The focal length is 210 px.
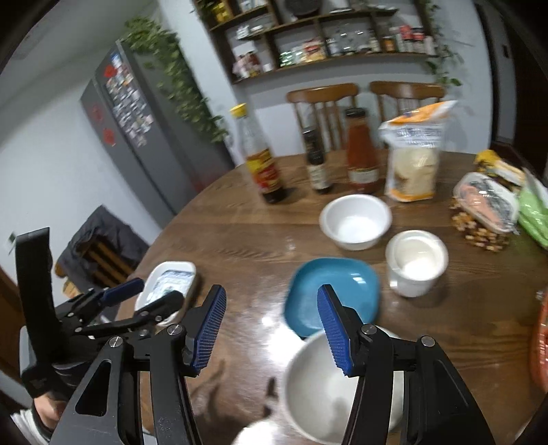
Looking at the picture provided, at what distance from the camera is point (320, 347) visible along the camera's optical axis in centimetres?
21.5

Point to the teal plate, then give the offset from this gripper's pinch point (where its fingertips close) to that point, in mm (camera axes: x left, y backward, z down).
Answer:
(349, 289), offset (-114, -163, 46)

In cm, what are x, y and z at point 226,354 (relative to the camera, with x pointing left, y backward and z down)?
(7.0, -28.3, 18.6)

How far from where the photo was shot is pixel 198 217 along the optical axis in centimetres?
59.3

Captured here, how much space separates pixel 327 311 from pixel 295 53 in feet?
4.607

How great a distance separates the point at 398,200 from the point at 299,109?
3.518 ft

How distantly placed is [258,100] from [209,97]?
0.355 metres

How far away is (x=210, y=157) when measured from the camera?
1400 millimetres

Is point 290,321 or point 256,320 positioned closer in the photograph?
point 290,321

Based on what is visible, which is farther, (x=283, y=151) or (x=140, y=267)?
(x=283, y=151)

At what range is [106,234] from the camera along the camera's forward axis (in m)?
0.836

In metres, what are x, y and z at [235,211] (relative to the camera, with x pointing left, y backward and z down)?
(0.095, -0.545, -0.060)

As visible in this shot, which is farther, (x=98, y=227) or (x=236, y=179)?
(x=98, y=227)

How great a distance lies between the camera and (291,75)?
1.088 m

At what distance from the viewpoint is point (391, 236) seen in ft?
1.101

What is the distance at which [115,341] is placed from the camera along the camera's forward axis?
6.3cm

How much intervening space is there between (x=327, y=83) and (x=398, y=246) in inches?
49.79

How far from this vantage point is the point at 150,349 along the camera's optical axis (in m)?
0.070
